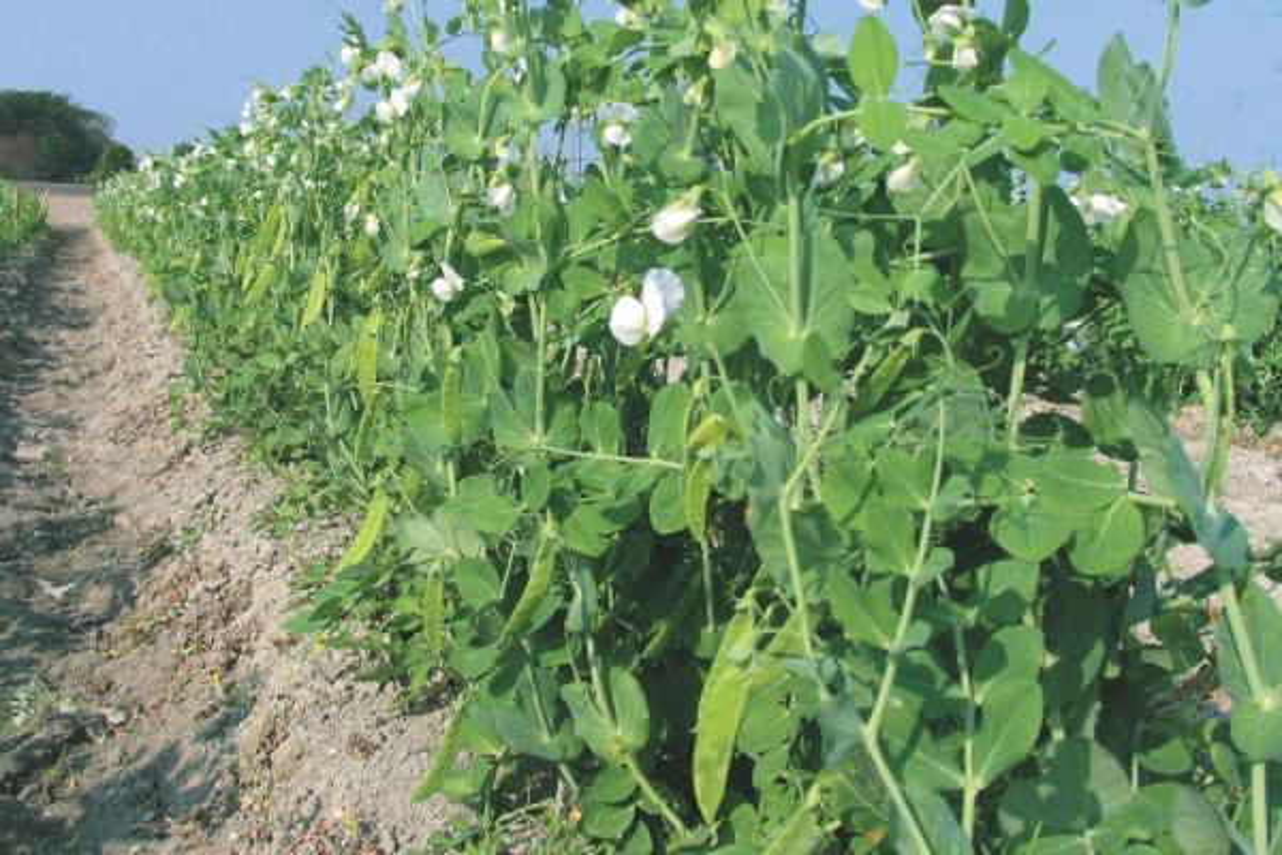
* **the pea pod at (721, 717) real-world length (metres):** 0.09
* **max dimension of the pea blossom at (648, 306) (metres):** 0.04
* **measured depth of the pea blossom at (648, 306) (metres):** 0.79
